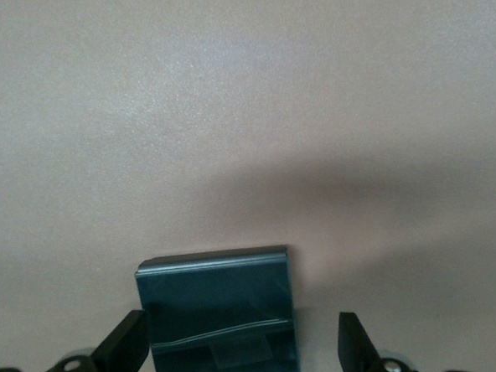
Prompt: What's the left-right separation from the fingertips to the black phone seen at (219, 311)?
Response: 1.2 cm to the left

